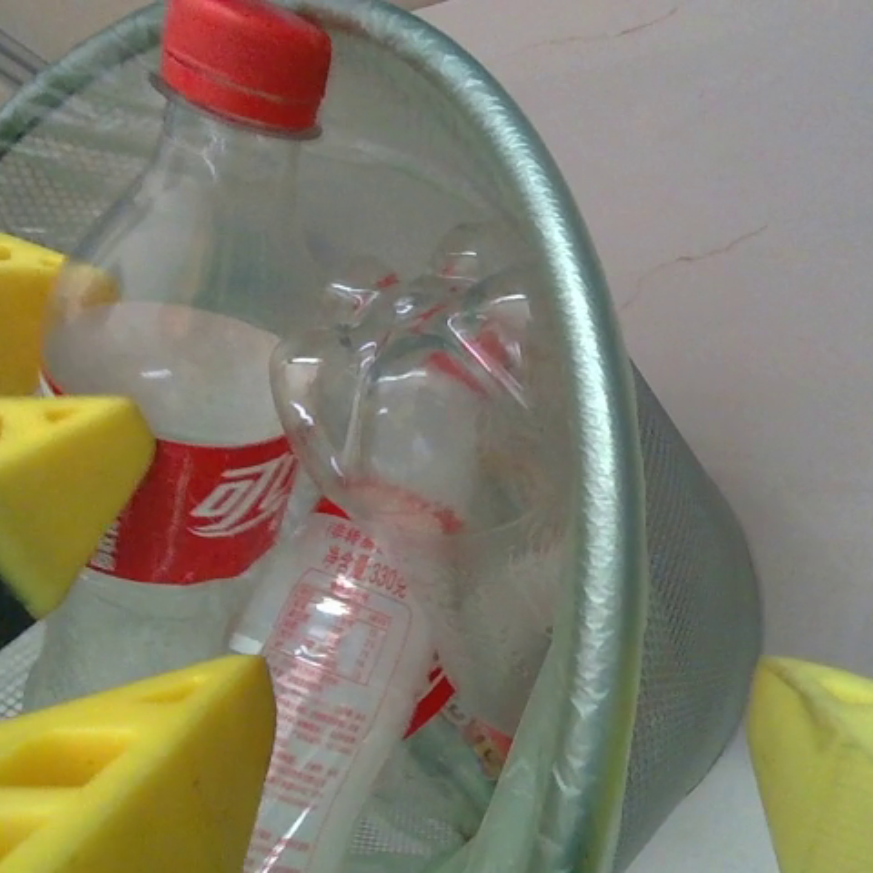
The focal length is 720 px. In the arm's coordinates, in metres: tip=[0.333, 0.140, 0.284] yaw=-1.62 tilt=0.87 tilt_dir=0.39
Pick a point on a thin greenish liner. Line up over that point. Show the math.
Thin greenish liner: pixel (533, 819)
Where the gripper would land: (772, 668)
Gap right in the image ≈ 0.006 m (measured parallel to the ground, though from here the point appears left of the landing spot)
Gap up in the image ≈ -0.014 m
Image right, in the arm's axes = (cos(yaw), sin(yaw)) = (cos(-1.62), sin(-1.62)) = (-0.049, -0.999)
Image up, in the arm's axes = (-sin(yaw), cos(yaw)) = (0.999, -0.049)
Move = gap right · image right + gap up · image up = 0.006 · (-0.049, -0.999) + (-0.014) · (0.999, -0.049) = (-0.014, -0.005) m
Target = tip + move = (0.333, 0.140) + (-0.014, -0.005) = (0.319, 0.135) m
Distance to move = √((-0.014)² + (-0.005)²) = 0.015 m
Lined up to begin with (within 0.02 m)? 0.015 < 0.02, so yes
